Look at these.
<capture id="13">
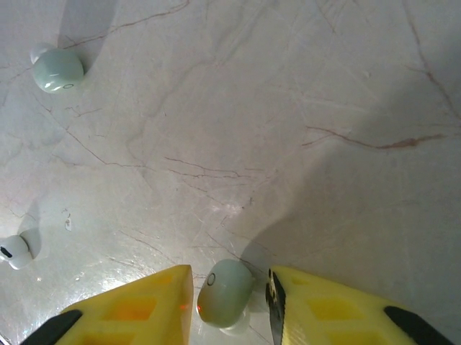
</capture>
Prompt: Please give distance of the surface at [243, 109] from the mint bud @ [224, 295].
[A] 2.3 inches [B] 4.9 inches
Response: A

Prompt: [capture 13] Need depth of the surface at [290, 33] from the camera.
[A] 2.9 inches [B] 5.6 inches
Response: A

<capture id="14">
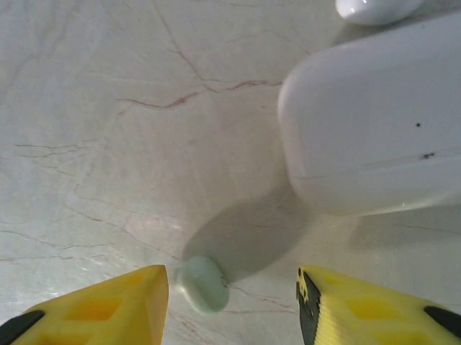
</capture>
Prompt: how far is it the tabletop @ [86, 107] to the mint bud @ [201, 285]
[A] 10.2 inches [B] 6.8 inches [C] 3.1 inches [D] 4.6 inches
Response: C

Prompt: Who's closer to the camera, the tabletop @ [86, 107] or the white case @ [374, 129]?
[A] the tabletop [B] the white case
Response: B

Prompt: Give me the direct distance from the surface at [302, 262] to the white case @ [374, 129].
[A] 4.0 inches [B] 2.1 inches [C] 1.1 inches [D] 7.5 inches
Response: B

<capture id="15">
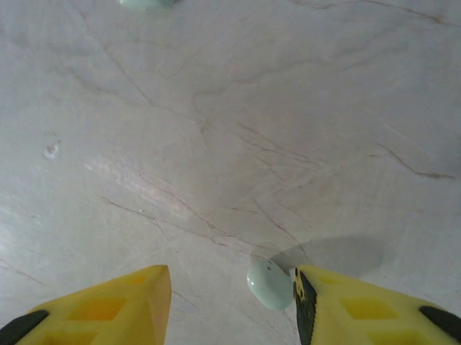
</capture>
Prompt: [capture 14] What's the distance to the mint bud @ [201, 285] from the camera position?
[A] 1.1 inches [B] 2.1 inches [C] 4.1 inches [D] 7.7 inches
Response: C

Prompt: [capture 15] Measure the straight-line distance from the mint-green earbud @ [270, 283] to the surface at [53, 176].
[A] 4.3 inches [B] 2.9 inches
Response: A

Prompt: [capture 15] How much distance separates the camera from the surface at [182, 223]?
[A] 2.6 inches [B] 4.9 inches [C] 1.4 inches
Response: B

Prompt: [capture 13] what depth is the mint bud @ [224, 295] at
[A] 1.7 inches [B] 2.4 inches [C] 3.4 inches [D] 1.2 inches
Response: C

